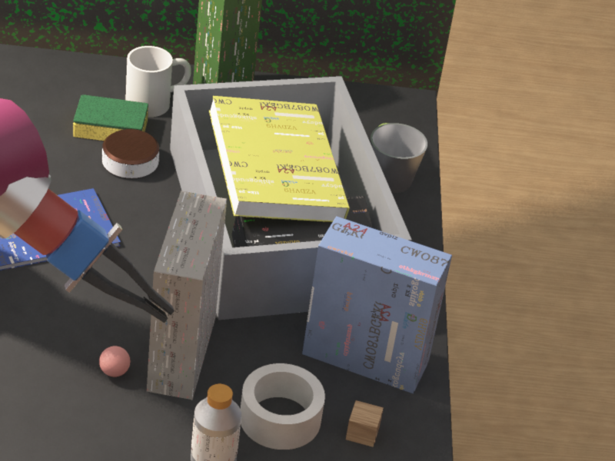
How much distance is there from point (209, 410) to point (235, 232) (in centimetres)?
40.0

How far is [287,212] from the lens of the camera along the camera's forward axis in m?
2.216

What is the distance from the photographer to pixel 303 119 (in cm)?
236.1

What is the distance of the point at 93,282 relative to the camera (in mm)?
1683

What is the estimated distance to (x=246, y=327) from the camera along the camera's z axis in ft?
7.175

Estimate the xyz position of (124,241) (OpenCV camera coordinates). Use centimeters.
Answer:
(-26.3, 1.6, 229.3)

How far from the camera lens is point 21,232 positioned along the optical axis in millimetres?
1642

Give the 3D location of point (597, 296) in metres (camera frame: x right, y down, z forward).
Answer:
(0.643, 0.147, 3.546)

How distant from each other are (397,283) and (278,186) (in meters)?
0.288

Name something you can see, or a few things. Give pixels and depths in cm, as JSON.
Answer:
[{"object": "bottle", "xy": [216, 426], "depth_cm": 192.8}]

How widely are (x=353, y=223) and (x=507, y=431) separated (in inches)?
49.61

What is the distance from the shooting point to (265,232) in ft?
7.272

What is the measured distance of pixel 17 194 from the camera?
5.289ft

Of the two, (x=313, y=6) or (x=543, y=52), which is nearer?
(x=313, y=6)

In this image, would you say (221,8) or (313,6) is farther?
(313,6)

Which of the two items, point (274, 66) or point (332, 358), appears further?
point (274, 66)

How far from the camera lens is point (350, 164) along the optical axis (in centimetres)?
239.6

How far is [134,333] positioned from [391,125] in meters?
0.551
